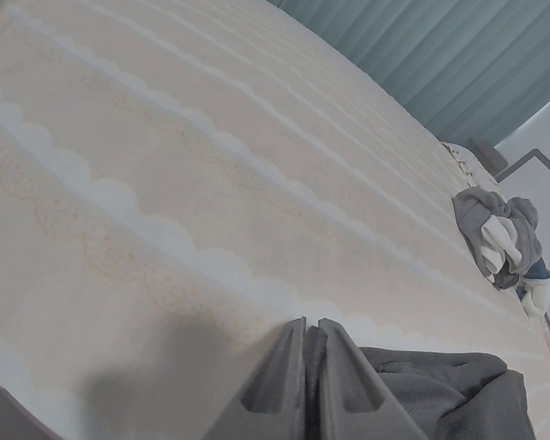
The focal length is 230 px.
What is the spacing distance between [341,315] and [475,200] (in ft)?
1.450

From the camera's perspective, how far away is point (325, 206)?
0.529ft

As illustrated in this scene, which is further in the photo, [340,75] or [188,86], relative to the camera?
[340,75]

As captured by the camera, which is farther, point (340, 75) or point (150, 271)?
point (340, 75)

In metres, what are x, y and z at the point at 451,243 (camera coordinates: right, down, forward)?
(0.247, 0.038, 0.264)

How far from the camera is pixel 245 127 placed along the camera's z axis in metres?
0.163

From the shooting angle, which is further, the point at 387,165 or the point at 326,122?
the point at 387,165

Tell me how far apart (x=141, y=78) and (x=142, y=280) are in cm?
13.7

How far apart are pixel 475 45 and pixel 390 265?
1.582m

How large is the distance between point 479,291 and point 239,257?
34.7cm

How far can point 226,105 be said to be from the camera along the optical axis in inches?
6.53

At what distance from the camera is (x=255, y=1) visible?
0.602 m

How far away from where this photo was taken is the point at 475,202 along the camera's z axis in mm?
347

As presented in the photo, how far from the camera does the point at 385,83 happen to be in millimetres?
1145

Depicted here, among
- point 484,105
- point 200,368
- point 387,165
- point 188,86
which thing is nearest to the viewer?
point 200,368

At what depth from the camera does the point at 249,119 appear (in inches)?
6.76

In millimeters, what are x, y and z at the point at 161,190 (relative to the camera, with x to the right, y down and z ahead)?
(-55, -14, 105)

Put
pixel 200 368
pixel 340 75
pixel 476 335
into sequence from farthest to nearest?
1. pixel 340 75
2. pixel 476 335
3. pixel 200 368

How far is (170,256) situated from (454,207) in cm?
49.8

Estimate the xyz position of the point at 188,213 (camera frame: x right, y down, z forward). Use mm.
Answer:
(-41, -3, 107)

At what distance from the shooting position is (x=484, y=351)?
0.171m

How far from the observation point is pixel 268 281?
0.358 feet

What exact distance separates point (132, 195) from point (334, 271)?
0.114 meters
